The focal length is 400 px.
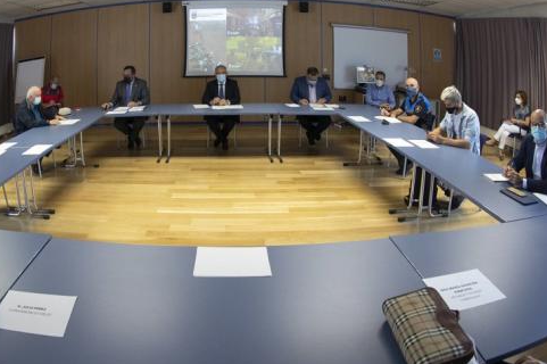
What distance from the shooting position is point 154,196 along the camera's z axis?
15.5ft

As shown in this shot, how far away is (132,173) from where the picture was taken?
5546mm

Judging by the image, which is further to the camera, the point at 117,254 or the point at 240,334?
the point at 117,254

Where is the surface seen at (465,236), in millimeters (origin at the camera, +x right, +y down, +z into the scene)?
(987, 278, 2213)

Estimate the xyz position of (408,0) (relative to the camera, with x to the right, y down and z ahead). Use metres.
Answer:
(2.52, -3.43, 7.86)

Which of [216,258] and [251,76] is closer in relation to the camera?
[216,258]

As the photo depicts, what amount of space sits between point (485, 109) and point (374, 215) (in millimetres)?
5826

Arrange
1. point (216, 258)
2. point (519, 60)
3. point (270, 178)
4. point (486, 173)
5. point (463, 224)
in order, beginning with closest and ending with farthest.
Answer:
point (216, 258) < point (486, 173) < point (463, 224) < point (270, 178) < point (519, 60)

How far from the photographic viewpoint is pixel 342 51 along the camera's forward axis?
9006 mm

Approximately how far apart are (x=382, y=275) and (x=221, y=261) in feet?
2.33

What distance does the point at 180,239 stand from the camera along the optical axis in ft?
12.1

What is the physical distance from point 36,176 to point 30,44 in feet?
15.7

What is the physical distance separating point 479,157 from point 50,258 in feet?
12.0

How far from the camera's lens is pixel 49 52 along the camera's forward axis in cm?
839

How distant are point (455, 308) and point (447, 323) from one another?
1.01ft

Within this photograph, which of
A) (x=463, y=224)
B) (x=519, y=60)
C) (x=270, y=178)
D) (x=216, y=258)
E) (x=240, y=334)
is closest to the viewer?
(x=240, y=334)

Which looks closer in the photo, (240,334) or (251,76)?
(240,334)

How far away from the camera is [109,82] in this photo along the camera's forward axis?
28.0 feet

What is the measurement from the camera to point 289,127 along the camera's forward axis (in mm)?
8777

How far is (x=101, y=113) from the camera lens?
604 cm

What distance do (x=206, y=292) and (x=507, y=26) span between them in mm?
8377

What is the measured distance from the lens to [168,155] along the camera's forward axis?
629 centimetres

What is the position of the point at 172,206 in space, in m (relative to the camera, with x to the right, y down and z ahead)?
(-1.14, 0.27, 4.44)
